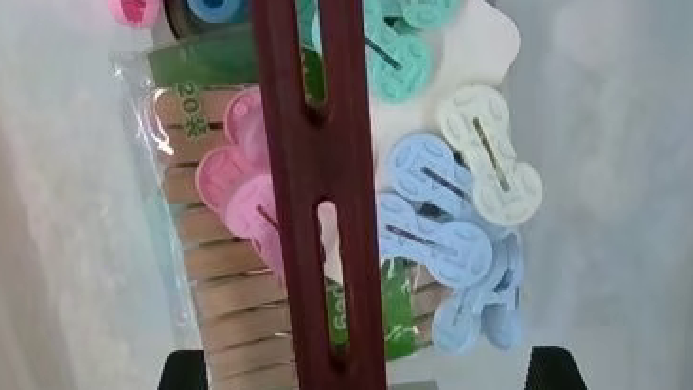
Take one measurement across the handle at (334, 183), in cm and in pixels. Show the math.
Physical span ≈ 1.8 cm
Edge pixels: (275, 188), (374, 180)
Span in the image = √((374 − 275)² + (188 − 180)²) = 99 px
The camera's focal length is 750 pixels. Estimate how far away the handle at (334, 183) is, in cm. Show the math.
Distance = focal length × physical span ÷ span in the image = 750 × 1.8 ÷ 99 = 13.6 cm
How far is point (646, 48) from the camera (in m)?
0.270
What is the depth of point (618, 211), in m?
0.302
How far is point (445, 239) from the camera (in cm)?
27.6
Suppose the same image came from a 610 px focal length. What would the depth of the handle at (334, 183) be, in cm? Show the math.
Distance = focal length × physical span ÷ span in the image = 610 × 1.8 ÷ 99 = 11.1 cm
